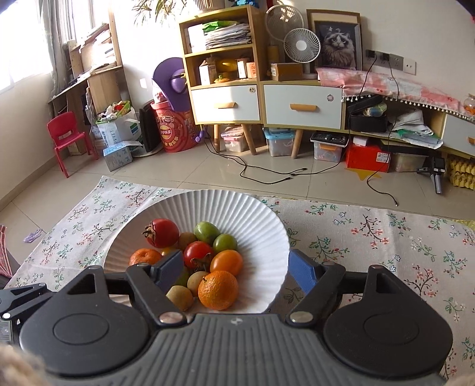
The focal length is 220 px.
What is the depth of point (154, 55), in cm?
123.6
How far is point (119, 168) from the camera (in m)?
1.334
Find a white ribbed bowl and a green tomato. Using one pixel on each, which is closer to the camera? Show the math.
White ribbed bowl: pixel (238, 215), depth ~ 27.3 cm
Green tomato: pixel (225, 241), depth ~ 23.4 cm
Compare the depths: 23.4 < 27.3
Answer: green tomato
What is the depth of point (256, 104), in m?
0.977
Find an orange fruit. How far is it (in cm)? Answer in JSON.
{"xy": [218, 287], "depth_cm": 17.3}
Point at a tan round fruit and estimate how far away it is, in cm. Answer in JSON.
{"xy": [178, 295], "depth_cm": 18.5}
